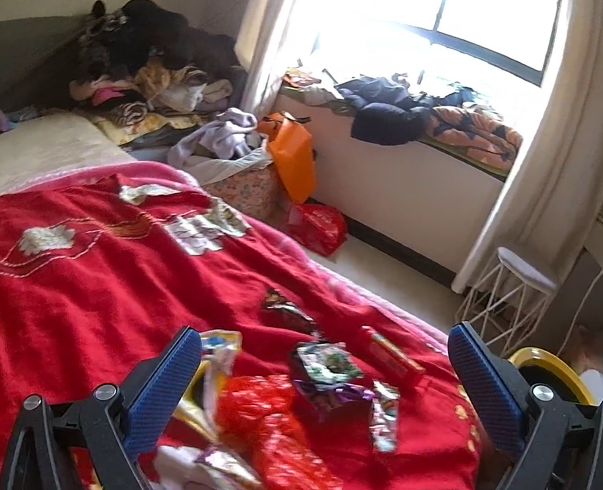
Q1. Does the photo show a red tube?
A1. yes

Q2. Do you have the orange bag in sight?
A2. yes

Q3. Is the spot at pixel (x=258, y=24) farther from the camera than the spot at pixel (x=551, y=257), or is it the other way around? Tell me briefly.
A3. Farther: the spot at pixel (x=258, y=24)

Q4. What is the distance between the red bag at (x=320, y=225) and the spot at pixel (x=380, y=463), measured point to point? Tell me briefly.
A4. Approximately 1346 mm.

Q5. From this vantage point, how far off is the crinkly red wrapper at (x=282, y=435)? Answer in a sentence.
A5. I'd estimate 193 mm.

